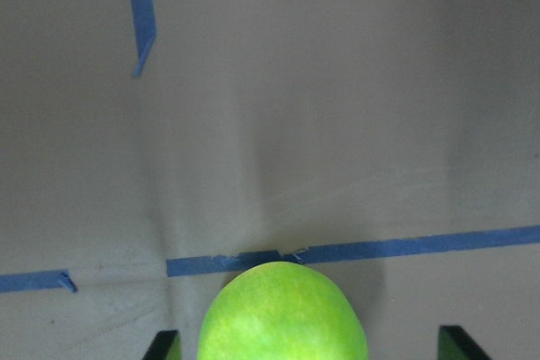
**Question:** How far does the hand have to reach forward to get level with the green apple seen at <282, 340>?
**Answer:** 0.3 inches

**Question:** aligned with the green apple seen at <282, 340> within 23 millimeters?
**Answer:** yes

